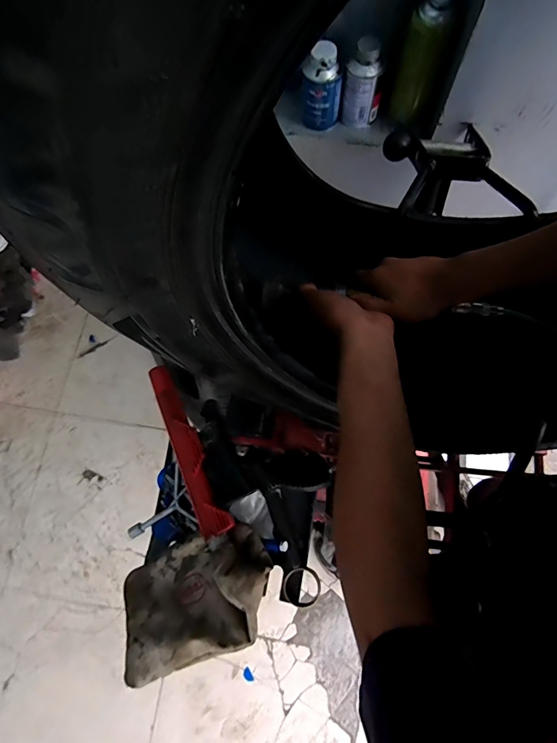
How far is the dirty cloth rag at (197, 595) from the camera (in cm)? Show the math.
Edge pixels: (125, 624), (271, 570)
Physical size ≈ 20.2 cm
Apparent size = √((271 - 125)² + (624 - 570)²) = 156 px
Focal length ≈ 400 px
Depth = focal length · physical size / apparent size = 400 · 20.2 / 156 = 51.8 cm
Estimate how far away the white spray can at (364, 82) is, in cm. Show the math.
Edge pixels: (368, 35), (357, 128)
Physical size ≈ 15.1 cm
Apparent size = √((368 - 357)² + (128 - 35)²) = 94 px
Depth = focal length · physical size / apparent size = 400 · 15.1 / 94 = 64.3 cm
